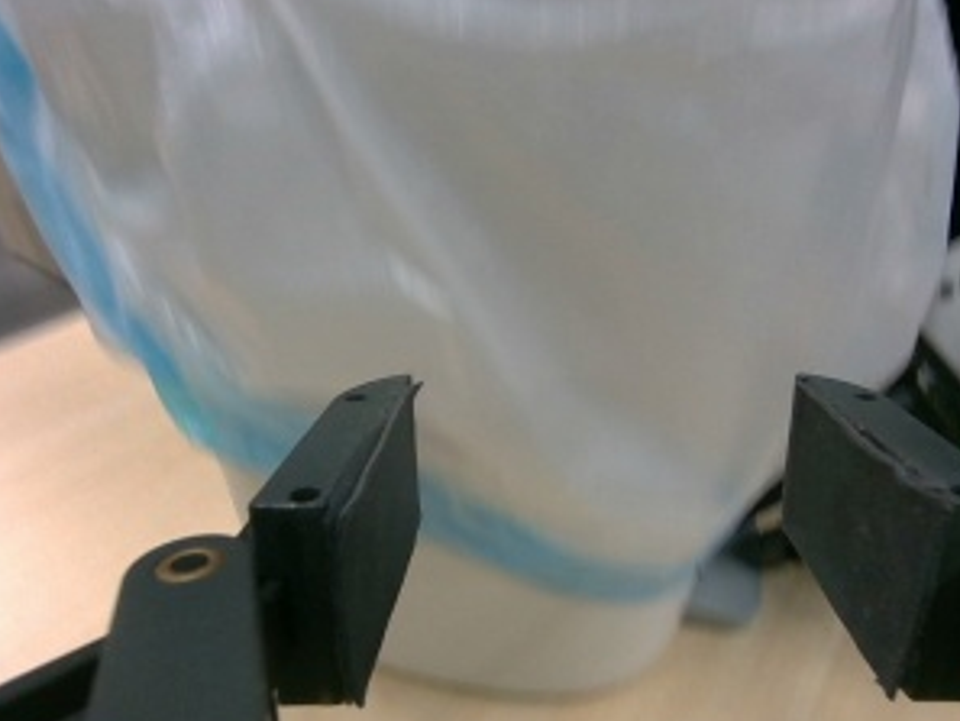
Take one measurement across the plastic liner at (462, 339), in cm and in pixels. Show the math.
Actual span ≈ 20.9 cm
Opposite edges: (105, 339), (913, 339)
Span in the image = 913 − 105 = 808 px
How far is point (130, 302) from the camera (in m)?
0.167
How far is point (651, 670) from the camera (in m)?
0.273
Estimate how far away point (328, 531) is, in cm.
7.0
